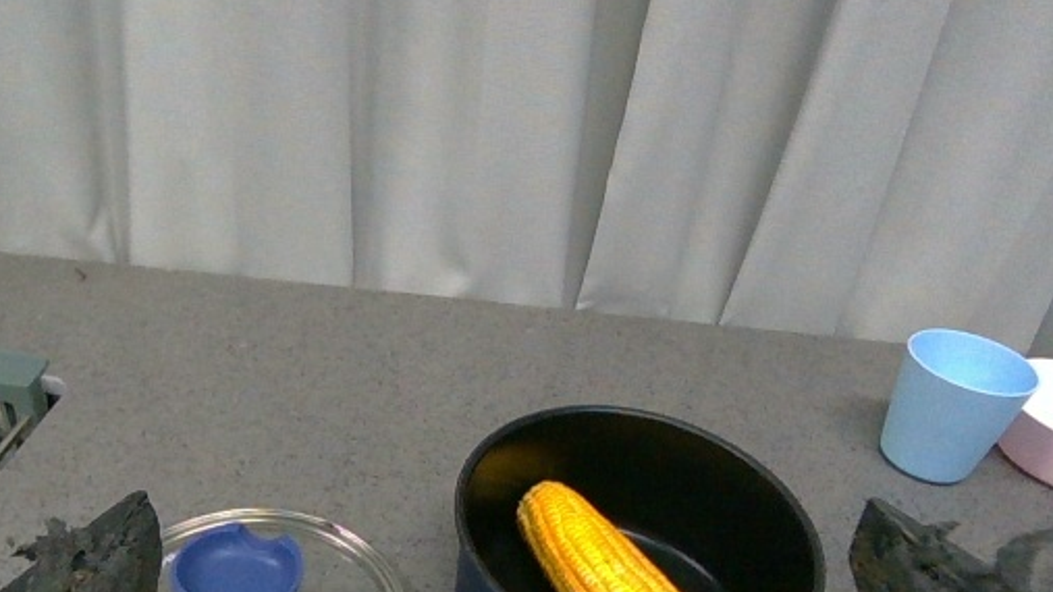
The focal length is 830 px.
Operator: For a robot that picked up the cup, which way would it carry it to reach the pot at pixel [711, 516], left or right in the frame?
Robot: left
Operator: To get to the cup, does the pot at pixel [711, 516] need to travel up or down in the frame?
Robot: up
